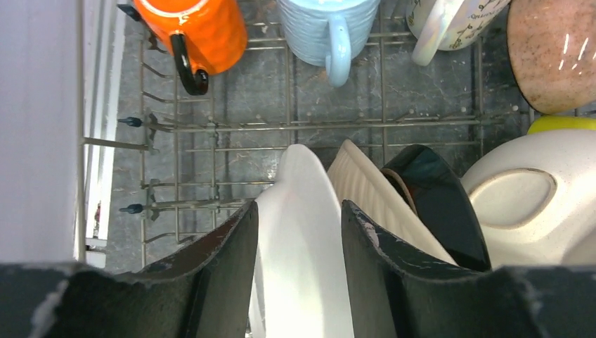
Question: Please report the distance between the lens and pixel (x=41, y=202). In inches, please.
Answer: The camera is 15.0 in from pixel (x=41, y=202).

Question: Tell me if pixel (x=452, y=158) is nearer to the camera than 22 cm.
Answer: no

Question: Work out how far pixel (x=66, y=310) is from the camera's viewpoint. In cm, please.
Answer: 3.2 cm, roughly.

